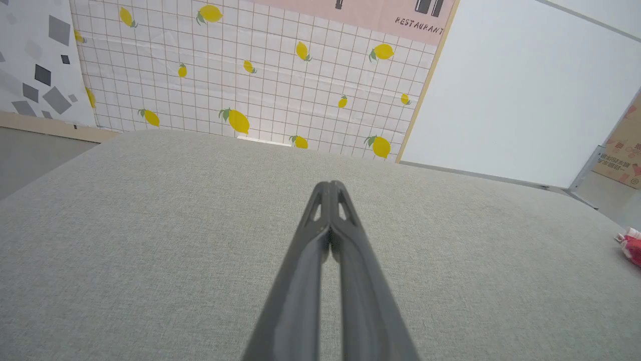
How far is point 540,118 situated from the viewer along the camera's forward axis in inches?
44.11

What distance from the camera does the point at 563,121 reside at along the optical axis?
112.9 cm

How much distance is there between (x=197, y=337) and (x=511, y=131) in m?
1.443

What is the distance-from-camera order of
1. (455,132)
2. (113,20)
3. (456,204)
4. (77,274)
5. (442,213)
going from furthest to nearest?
(455,132) > (113,20) > (456,204) > (442,213) > (77,274)

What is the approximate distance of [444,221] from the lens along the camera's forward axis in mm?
348

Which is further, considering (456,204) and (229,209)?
(456,204)

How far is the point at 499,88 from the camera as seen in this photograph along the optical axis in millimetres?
1048

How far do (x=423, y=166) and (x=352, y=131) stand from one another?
48.7 cm

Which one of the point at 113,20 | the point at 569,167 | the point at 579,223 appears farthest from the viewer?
the point at 569,167

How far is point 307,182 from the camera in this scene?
1.229 ft

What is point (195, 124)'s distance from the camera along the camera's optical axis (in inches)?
38.04

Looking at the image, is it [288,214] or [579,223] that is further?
[579,223]

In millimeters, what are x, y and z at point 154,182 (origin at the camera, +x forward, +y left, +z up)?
(321, 217, -15)

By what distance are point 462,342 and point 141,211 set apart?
35.1 centimetres

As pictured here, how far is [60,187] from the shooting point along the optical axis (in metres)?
0.291

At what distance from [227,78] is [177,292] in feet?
2.732

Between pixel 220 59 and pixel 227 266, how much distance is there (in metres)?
0.822

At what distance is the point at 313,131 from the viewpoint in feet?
3.228

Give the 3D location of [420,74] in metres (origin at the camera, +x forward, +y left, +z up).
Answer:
(0.883, -0.369, 0.351)

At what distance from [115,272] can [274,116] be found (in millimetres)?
804

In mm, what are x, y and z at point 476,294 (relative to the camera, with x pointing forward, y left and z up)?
(253, -168, -131)

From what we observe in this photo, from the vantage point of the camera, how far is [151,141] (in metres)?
0.427

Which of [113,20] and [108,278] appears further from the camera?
[113,20]
